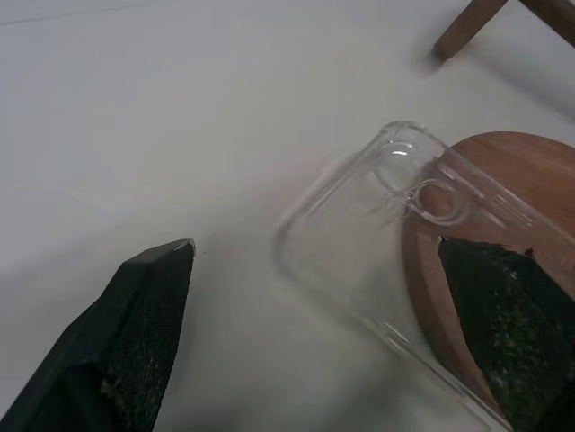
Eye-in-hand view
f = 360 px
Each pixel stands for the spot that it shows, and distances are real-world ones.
[INFO] pixel x=399, y=256–pixel x=183, y=258 distance: 8.1 cm
[INFO] pixel x=80, y=259–pixel x=533, y=284 distance: 12.1 cm
[INFO] pixel x=319, y=354–pixel x=228, y=413 distance: 3.3 cm
[INFO] extra depth of pixel x=399, y=256 over pixel x=319, y=354: 2.2 cm
[INFO] which nearer pixel x=533, y=284 vs pixel x=183, y=258: Pixel x=533, y=284
[INFO] pixel x=228, y=413 z-depth: 9.7 cm
